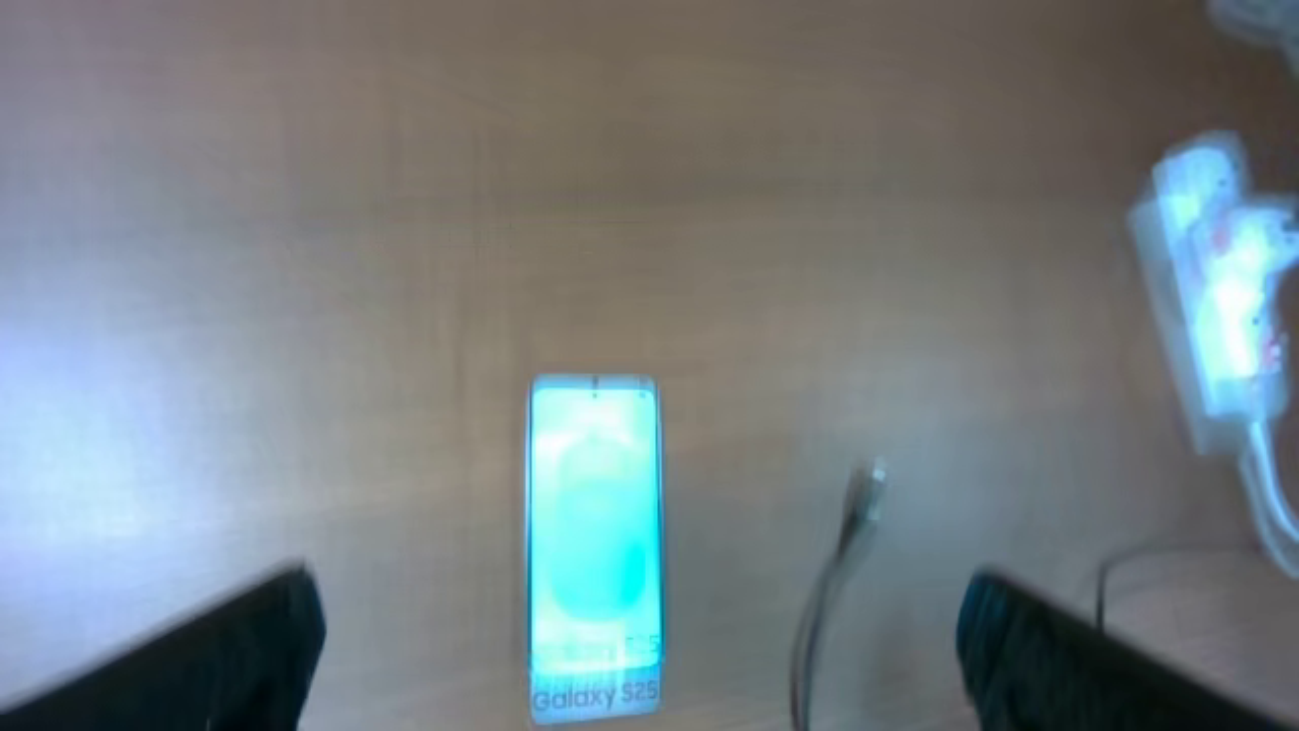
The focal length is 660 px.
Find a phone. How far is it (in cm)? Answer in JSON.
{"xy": [593, 520], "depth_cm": 34.3}
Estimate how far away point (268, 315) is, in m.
0.317
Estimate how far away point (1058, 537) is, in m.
0.430
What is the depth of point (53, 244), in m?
0.296
